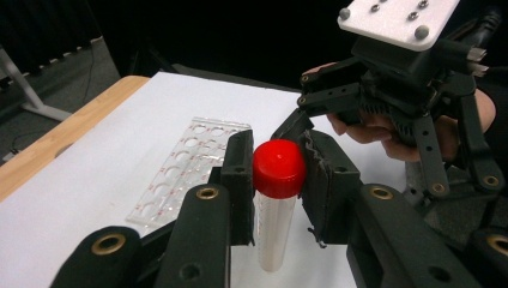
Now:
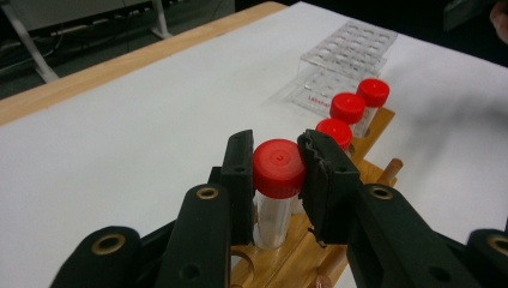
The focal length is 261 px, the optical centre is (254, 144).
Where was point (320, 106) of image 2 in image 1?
hidden
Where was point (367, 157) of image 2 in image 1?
out of view
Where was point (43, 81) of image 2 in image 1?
out of view
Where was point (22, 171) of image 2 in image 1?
out of view
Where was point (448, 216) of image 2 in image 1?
out of view
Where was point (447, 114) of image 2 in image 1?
hidden
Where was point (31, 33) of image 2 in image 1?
out of view
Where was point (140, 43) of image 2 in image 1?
[12, 127]
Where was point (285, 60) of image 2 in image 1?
[142, 174]
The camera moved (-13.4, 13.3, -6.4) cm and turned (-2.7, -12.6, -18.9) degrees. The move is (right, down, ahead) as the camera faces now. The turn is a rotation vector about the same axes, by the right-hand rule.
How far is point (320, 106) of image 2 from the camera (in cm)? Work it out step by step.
Match in image 1: hidden, so can't triangulate
Estimated depth: about 35.3 cm
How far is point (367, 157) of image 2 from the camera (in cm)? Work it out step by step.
Match in image 1: out of view, so can't triangulate
Estimated depth: about 31.0 cm
